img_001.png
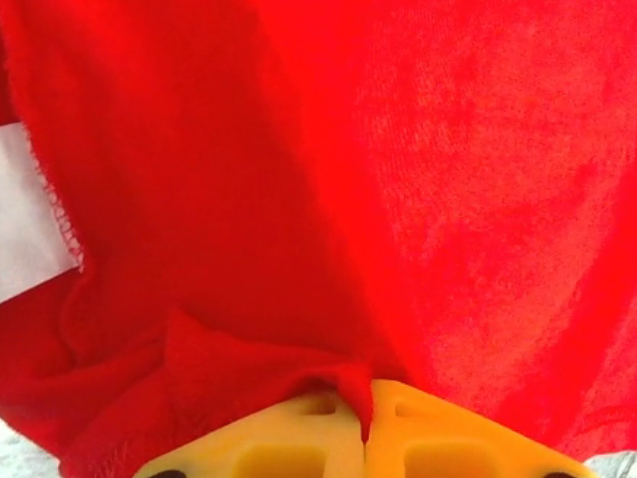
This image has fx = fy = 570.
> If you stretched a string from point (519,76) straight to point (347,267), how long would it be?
104 mm
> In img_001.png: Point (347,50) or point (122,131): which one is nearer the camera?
Point (122,131)
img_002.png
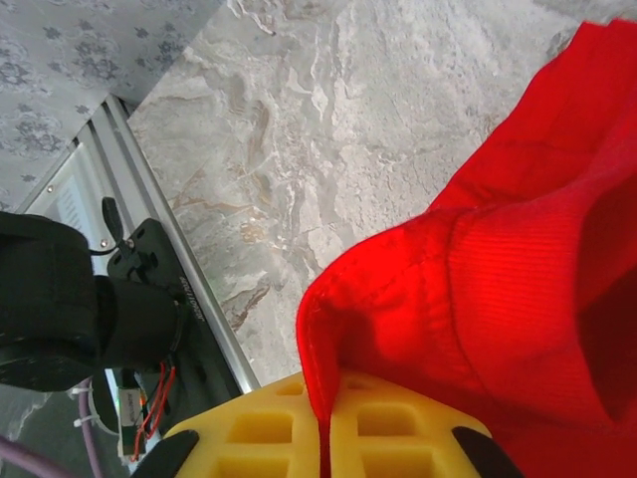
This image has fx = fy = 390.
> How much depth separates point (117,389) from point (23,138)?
152 mm
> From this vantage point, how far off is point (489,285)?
75 mm
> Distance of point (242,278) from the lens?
287 mm
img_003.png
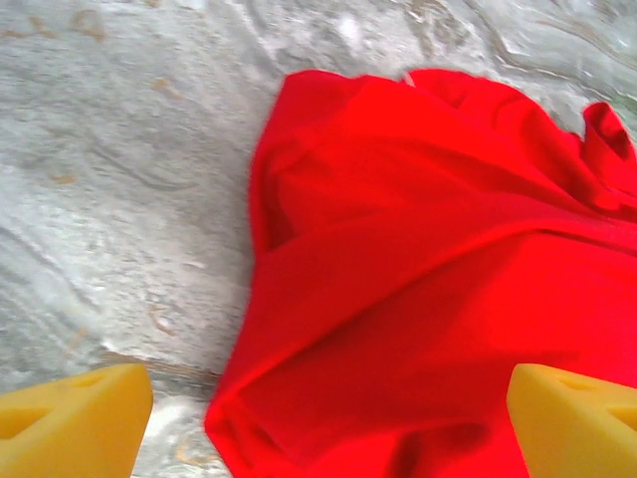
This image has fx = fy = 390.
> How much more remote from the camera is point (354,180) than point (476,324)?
42 mm
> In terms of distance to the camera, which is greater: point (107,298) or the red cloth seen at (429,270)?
Point (107,298)
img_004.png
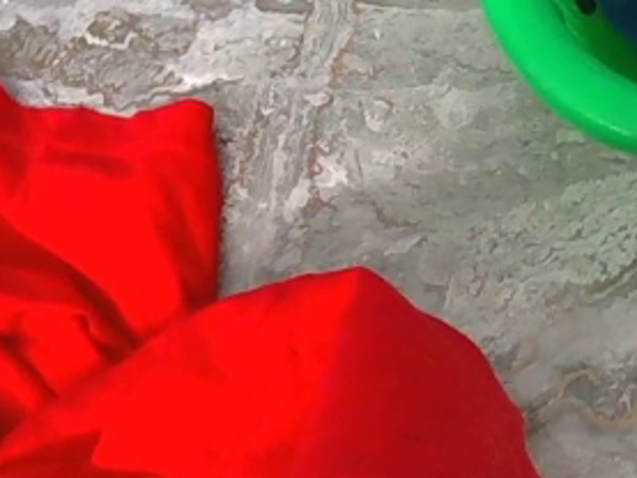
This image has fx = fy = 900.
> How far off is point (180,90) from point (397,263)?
116 mm
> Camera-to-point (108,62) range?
380 mm
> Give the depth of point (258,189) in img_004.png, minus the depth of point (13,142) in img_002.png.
-98 mm
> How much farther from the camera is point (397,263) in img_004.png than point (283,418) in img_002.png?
248 mm
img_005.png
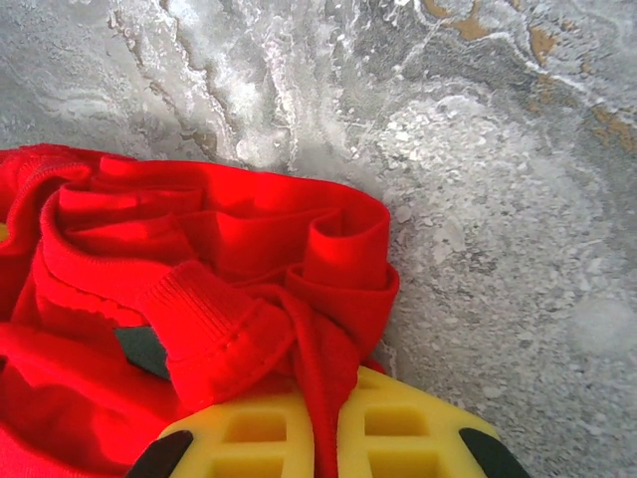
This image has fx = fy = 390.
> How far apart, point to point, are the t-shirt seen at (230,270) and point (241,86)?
56 mm
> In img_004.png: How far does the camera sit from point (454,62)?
333 mm
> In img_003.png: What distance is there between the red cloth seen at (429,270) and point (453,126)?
78 mm
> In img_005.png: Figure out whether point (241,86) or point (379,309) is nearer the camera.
Point (379,309)
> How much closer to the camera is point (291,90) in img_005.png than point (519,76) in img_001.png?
70 mm
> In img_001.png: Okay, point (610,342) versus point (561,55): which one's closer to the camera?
Point (561,55)
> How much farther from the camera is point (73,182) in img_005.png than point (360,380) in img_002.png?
21 mm
